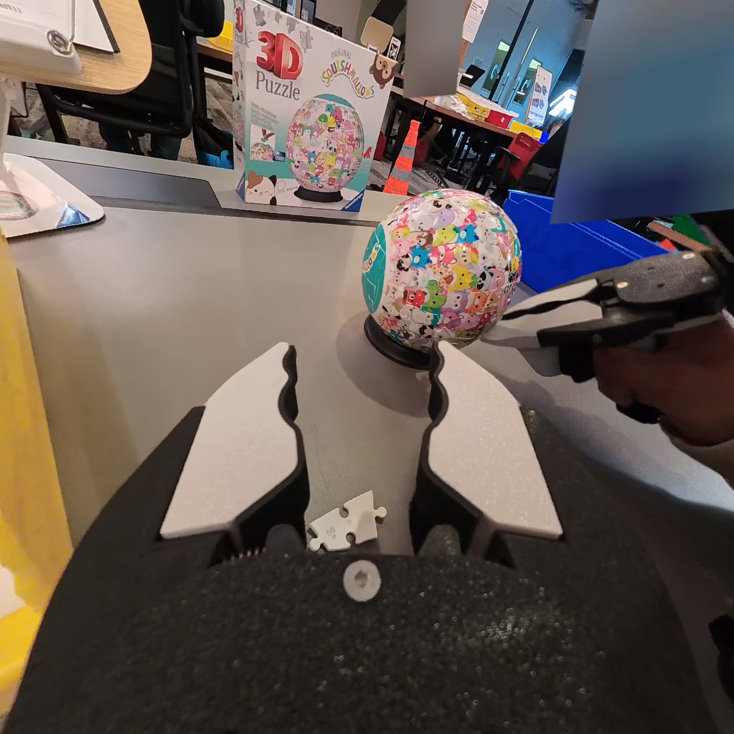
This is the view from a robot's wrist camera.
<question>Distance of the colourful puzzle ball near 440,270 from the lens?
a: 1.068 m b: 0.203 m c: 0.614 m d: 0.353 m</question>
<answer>b</answer>
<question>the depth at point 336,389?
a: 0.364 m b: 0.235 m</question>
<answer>b</answer>
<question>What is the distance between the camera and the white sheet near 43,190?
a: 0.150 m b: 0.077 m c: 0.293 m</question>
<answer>c</answer>
